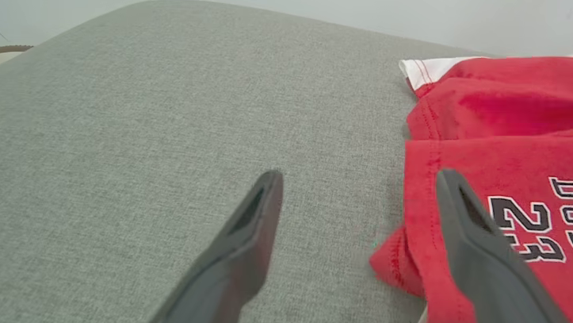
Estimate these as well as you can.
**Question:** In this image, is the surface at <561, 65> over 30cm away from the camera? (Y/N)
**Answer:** N.

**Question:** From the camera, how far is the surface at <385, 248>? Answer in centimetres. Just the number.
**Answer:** 17.0

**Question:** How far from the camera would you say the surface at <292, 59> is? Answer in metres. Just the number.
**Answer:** 0.321

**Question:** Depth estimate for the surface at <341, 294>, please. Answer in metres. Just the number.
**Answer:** 0.169

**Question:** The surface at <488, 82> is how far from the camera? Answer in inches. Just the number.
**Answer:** 8.8

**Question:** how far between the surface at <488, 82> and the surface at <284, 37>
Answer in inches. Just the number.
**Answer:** 7.9

